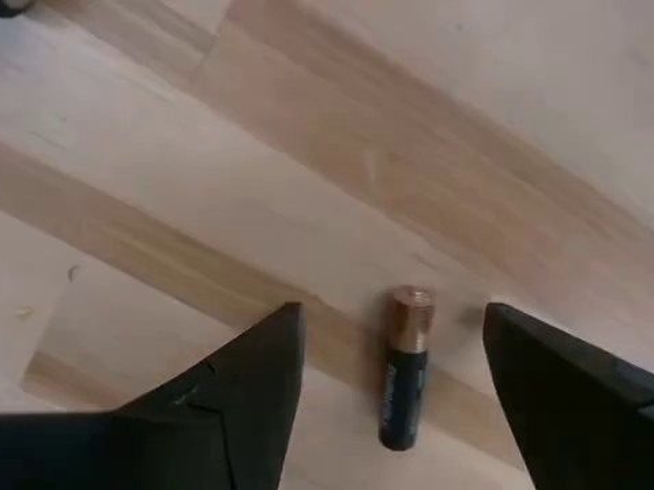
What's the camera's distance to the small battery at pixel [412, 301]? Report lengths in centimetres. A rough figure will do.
11
